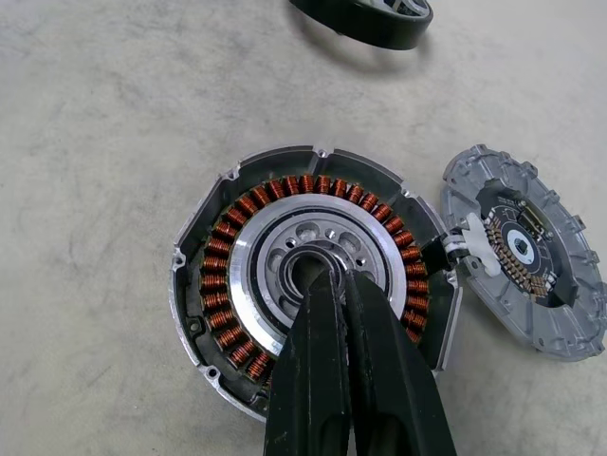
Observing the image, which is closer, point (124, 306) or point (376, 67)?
point (124, 306)

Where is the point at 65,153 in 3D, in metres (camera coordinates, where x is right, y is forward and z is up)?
(-0.091, 0.144, 0.029)

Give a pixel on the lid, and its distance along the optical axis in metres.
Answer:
(526, 261), 0.153 metres

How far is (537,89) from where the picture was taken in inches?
9.30

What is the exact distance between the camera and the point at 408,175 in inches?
7.03

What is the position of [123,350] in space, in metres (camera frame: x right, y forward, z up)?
(-0.056, 0.118, -0.039)

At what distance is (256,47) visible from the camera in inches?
7.67

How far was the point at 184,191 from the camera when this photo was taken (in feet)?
0.48

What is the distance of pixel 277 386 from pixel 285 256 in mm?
51

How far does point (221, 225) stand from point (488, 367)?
115 mm

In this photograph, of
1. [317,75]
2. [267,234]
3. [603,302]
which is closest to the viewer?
[267,234]

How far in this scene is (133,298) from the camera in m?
0.13

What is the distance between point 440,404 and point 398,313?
1.96 inches

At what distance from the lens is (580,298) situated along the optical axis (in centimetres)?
15.1

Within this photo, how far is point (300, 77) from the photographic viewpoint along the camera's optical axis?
19.2cm

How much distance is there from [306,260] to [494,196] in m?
0.10

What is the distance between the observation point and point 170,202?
0.14 meters

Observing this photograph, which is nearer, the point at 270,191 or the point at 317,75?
the point at 270,191

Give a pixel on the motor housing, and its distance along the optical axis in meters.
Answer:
(285,238), 0.117 meters
